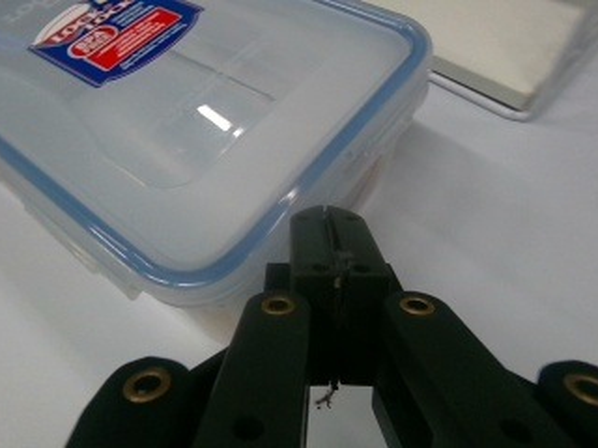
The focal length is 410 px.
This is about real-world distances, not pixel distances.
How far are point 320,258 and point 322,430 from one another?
0.265 ft

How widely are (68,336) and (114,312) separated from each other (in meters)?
0.02

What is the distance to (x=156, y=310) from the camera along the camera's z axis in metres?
0.16

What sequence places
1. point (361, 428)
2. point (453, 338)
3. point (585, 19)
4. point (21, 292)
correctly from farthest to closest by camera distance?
point (585, 19), point (21, 292), point (361, 428), point (453, 338)

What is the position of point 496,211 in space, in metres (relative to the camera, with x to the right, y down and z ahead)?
(0.085, -0.005, 0.178)

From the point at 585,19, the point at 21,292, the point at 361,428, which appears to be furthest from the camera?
the point at 585,19

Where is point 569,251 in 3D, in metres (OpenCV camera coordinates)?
(0.108, 0.011, 0.166)

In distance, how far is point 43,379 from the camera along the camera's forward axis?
148 millimetres

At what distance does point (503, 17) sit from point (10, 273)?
27.8cm

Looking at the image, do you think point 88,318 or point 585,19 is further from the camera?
point 585,19

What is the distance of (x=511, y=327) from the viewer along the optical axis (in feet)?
0.49

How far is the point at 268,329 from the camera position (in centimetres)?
6.7

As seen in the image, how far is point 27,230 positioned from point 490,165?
0.22 meters

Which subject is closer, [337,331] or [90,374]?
[337,331]

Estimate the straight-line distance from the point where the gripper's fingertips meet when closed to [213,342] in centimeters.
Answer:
6.4

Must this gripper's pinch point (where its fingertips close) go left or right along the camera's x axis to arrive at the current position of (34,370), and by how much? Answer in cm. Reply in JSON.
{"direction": "left", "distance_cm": 10.6}

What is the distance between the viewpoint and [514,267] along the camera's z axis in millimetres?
163

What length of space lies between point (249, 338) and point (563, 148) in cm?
19.1

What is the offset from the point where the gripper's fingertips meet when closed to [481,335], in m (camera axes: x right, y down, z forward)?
(0.062, 0.032, 0.037)

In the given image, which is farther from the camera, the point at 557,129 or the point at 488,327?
the point at 557,129

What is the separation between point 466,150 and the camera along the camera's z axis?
0.646 ft

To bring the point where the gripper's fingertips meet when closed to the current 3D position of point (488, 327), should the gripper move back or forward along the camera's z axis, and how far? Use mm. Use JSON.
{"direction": "forward", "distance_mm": 38}

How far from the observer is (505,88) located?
197mm

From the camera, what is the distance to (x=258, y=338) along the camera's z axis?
65 millimetres

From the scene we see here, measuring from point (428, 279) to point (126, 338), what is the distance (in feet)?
0.40

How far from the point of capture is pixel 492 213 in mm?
177

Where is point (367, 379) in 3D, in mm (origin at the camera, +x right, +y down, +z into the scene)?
(13, 31, 81)
